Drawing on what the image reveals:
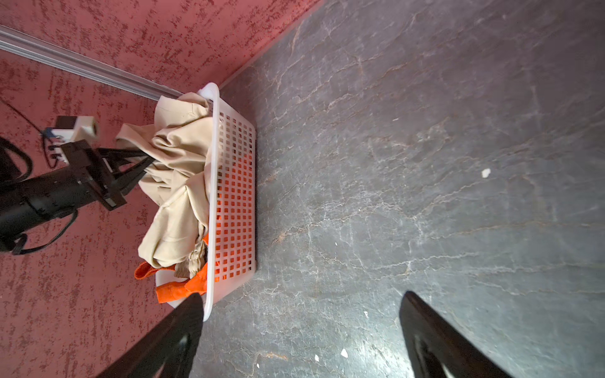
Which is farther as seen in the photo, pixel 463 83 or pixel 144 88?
pixel 144 88

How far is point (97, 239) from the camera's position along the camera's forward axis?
1.701ft

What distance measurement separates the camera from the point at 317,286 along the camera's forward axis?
0.971ft

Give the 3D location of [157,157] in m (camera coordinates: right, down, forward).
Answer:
(-0.234, -0.041, 0.351)

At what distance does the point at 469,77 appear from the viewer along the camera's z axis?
7.84 inches

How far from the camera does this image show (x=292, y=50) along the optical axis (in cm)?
37.9

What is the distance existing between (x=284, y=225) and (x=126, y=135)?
294mm

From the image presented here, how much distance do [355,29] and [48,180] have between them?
1.493ft

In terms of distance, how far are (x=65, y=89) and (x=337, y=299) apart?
2.400ft

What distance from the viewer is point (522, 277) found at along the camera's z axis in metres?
0.17

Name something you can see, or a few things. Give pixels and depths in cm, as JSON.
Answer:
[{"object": "beige shorts", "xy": [176, 169], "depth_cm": 36.3}, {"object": "white basket", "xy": [213, 196], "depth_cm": 30.7}]

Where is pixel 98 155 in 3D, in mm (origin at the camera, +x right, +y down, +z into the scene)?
(-297, -39, 315)

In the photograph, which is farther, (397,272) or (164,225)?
(164,225)

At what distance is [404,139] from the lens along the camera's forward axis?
0.23m

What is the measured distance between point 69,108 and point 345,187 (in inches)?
26.31

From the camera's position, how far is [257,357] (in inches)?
14.54

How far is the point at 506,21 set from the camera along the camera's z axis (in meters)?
0.18

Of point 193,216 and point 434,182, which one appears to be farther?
point 193,216
